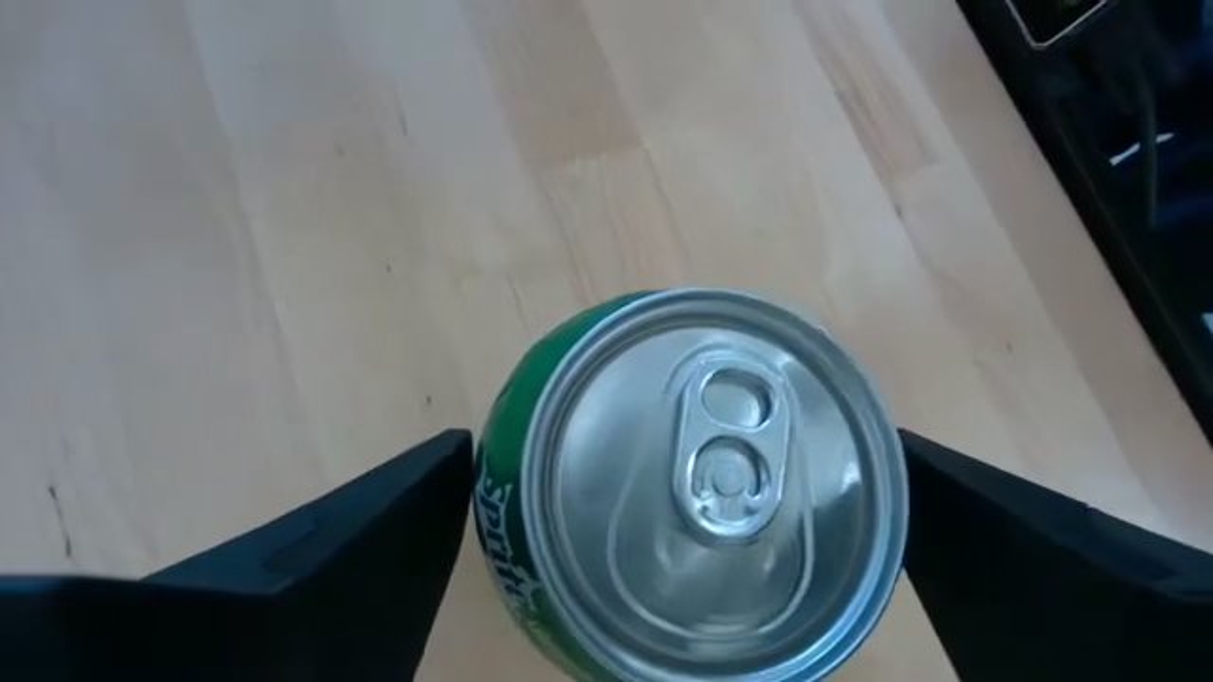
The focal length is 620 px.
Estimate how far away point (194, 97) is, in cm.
20.7
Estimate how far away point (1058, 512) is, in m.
0.072
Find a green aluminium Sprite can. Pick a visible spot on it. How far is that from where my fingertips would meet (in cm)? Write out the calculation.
Where the fingertips would meet: pixel (668, 454), depth ~ 11.0 cm
Green aluminium Sprite can: pixel (692, 499), depth ~ 8.7 cm
Ahead = object depth - fingertip depth = 8.7 - 11.0 = -2.3 cm
Right of the fingertips ~ 0.1 cm
Down from the fingertips ~ 0.2 cm
Distance = sqrt(ahead**2 + right**2 + down**2) = sqrt((-2.3)**2 + 0.1**2 + 0.2**2) = 2.3 cm
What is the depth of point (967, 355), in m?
0.245
